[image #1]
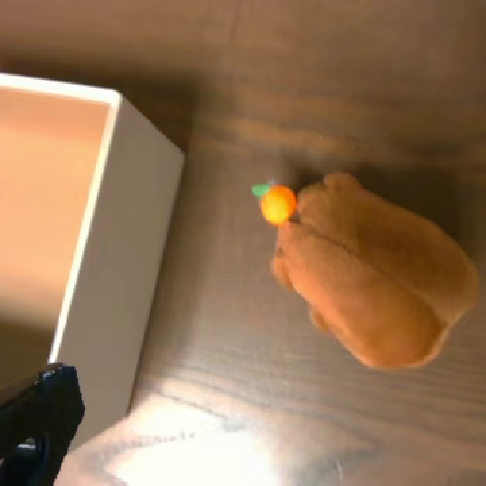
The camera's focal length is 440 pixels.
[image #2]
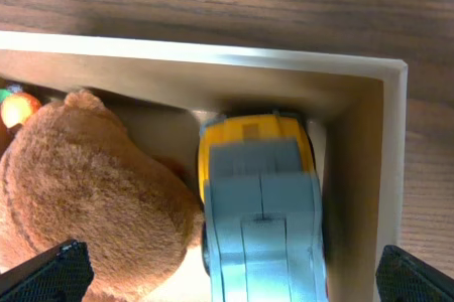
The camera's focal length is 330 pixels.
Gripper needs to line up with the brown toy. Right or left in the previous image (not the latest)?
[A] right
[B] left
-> [A] right
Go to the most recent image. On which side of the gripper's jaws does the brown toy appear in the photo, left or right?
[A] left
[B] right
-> [A] left
